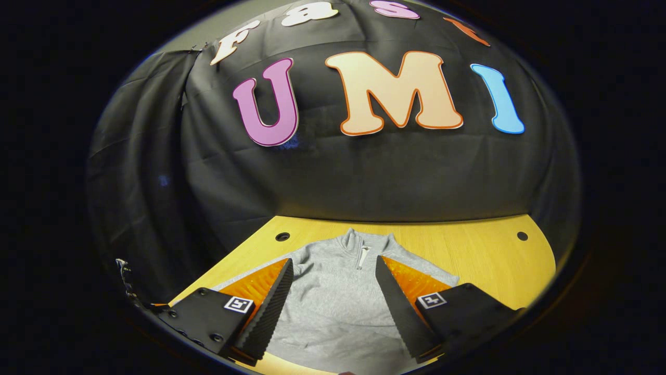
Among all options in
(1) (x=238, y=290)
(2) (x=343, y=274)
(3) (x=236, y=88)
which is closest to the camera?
(1) (x=238, y=290)

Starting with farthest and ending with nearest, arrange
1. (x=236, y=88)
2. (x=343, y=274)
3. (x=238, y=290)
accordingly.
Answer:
1. (x=236, y=88)
2. (x=343, y=274)
3. (x=238, y=290)

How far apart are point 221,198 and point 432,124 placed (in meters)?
0.866

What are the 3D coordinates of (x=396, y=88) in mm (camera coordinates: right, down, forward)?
(173, -326, 357)

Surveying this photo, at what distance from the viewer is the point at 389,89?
1.191 ft

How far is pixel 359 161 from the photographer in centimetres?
48.5

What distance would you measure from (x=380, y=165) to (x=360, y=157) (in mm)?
63

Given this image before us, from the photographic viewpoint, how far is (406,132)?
16.10 inches

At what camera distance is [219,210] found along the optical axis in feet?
2.175

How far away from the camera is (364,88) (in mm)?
379

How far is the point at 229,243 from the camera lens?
30.41 inches

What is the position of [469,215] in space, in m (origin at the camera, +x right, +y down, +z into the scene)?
(0.475, 0.093, 0.436)

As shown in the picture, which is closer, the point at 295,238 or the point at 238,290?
the point at 238,290

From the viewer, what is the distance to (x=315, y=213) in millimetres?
635

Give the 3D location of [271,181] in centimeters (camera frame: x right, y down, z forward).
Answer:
(-24.0, -4.5, 61.1)

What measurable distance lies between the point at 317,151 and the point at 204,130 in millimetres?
485

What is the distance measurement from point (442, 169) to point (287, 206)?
0.585 meters

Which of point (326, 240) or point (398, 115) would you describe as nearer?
point (398, 115)

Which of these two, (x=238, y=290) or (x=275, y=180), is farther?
(x=275, y=180)

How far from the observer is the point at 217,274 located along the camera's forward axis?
0.363 m

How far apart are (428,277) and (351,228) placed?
1.454ft

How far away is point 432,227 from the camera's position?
47.5 centimetres

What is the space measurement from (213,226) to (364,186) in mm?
798
